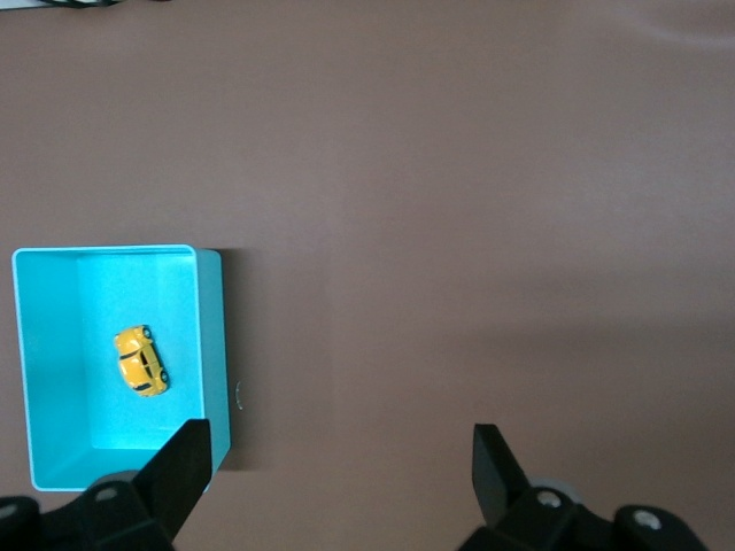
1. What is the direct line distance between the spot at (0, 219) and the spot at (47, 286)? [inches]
about 6.0 inches
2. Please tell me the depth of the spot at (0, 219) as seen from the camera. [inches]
about 25.9 inches
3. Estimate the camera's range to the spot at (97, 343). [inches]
about 26.4 inches
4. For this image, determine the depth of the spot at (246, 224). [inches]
about 25.1 inches
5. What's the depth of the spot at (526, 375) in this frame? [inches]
about 24.9 inches
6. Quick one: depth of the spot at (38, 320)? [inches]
about 23.3 inches
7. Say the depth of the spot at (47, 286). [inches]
about 23.9 inches
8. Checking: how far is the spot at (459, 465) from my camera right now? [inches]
about 25.5 inches
